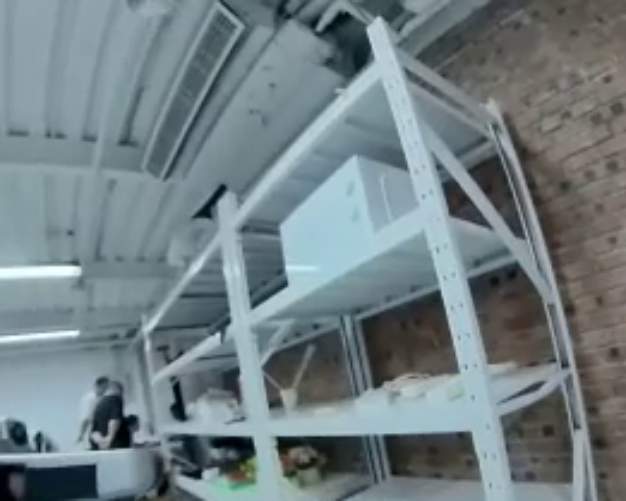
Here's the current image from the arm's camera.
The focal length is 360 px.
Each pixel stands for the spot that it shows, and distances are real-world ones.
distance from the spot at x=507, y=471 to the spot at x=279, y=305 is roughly 0.86 m
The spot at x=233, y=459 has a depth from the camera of 2.21 m.
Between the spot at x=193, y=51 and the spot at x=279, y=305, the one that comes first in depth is the spot at x=279, y=305.
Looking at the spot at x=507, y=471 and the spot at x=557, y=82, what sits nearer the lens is the spot at x=507, y=471.
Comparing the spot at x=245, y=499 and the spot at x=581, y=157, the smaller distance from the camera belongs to the spot at x=581, y=157.
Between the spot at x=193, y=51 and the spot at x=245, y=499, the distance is 2.19 m.
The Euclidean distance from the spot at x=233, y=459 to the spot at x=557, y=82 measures 2.72 m.
